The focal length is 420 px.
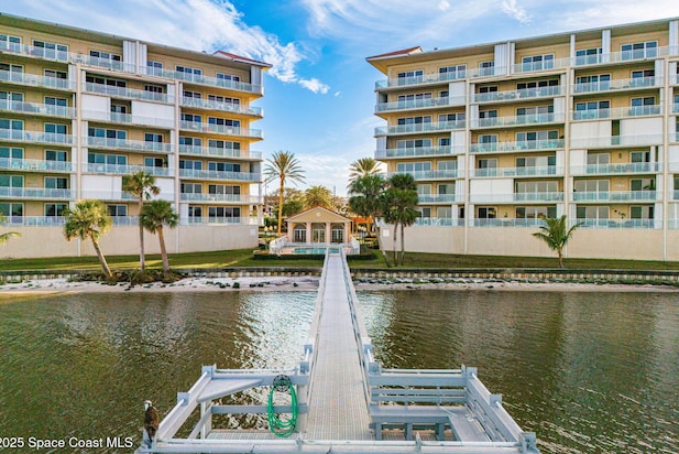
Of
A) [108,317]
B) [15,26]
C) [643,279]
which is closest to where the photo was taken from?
[108,317]

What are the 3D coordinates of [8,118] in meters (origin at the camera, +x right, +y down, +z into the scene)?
(-31.64, -10.35, 40.06)

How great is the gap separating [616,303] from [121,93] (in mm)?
47263

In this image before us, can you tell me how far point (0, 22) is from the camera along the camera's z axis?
131 ft

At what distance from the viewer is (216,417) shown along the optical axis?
11.4 meters

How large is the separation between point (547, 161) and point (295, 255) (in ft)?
92.4

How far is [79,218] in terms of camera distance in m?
31.6

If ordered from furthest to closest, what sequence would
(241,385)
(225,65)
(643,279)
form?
1. (225,65)
2. (643,279)
3. (241,385)

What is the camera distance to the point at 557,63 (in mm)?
43934

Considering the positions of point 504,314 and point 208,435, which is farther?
point 504,314

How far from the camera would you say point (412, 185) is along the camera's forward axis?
134 ft

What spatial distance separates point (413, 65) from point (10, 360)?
4747 centimetres

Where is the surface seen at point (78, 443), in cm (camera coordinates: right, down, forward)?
(-631, 523, 1014)

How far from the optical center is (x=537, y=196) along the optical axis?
43830 millimetres

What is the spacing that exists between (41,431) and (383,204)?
3135 cm

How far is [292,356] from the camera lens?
16.7 meters

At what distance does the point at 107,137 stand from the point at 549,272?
146ft

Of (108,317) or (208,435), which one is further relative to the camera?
(108,317)

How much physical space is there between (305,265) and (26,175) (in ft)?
94.2

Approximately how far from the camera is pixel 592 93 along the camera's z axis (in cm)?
4235

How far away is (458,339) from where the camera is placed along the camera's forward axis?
19062 mm

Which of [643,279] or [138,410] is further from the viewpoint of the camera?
[643,279]

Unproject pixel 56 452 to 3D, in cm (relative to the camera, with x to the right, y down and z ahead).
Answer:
(-658, 523, 973)
